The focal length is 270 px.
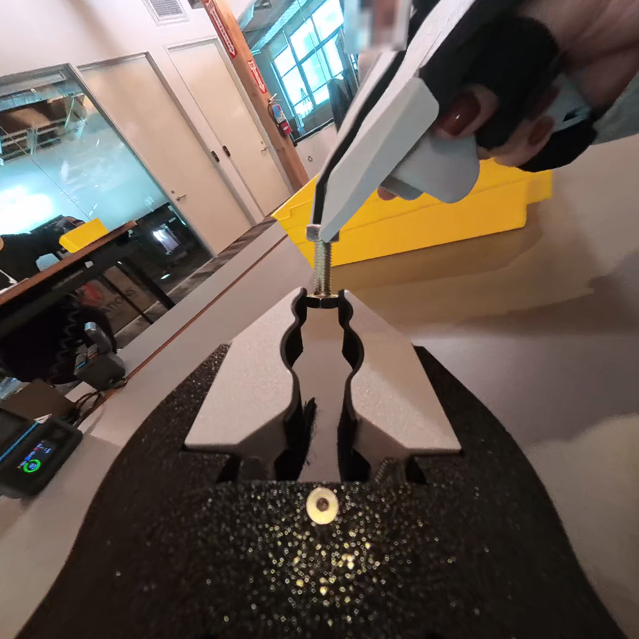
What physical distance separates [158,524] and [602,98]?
22.6 centimetres

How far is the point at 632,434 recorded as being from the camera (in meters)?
0.123

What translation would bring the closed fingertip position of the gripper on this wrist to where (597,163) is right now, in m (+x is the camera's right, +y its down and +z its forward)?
(0.307, -0.157, 0.144)

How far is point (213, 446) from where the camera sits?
0.063 m

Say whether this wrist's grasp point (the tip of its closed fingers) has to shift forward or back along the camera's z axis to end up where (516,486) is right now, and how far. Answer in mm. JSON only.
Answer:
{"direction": "back", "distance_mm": 96}

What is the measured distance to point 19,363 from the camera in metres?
1.428

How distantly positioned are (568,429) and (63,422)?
1.618 ft

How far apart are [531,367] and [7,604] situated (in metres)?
0.419

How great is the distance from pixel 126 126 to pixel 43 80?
0.713 meters

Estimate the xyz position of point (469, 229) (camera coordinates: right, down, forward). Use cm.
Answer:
(16.1, -9.7, 28.8)

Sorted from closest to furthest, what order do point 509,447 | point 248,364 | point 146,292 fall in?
point 509,447 → point 248,364 → point 146,292

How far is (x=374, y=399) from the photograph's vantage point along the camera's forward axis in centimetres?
7.5

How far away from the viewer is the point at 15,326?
1.186m

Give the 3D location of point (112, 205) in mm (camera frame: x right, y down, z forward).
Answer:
(-2490, -1370, 3221)

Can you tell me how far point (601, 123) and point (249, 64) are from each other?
3941 mm

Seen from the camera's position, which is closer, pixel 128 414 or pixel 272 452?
pixel 272 452

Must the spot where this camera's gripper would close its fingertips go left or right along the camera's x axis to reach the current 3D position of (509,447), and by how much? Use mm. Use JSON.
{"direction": "right", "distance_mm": 45}

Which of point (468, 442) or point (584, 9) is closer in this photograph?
point (468, 442)

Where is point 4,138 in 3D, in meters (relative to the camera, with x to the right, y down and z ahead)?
(-3.042, -1.745, 2.586)

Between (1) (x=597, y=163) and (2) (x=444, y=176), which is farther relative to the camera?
(1) (x=597, y=163)

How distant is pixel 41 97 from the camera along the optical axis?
2762mm

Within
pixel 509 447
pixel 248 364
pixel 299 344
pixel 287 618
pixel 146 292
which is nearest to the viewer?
pixel 287 618

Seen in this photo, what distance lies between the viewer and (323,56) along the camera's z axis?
4.438 m

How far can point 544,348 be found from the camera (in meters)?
0.170

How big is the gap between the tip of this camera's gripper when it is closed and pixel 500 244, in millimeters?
221

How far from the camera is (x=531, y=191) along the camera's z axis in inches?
9.50

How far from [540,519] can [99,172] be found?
4385 millimetres
